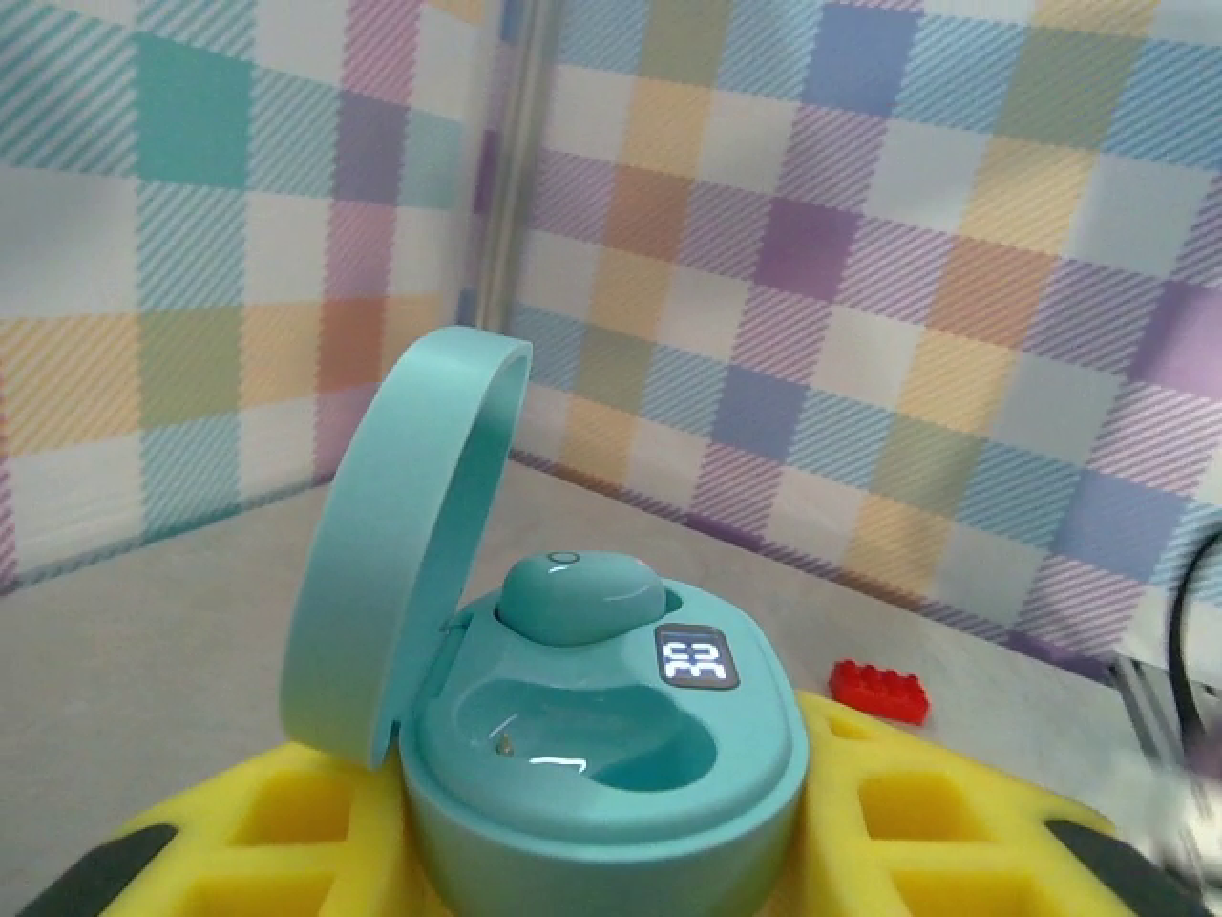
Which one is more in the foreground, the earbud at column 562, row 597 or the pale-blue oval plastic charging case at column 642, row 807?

The pale-blue oval plastic charging case is in front.

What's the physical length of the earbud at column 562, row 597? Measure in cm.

2.0 cm end to end.

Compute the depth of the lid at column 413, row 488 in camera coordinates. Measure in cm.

Around 5.6 cm.

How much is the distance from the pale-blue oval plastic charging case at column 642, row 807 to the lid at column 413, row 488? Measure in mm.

Roughly 30 mm in a straight line.

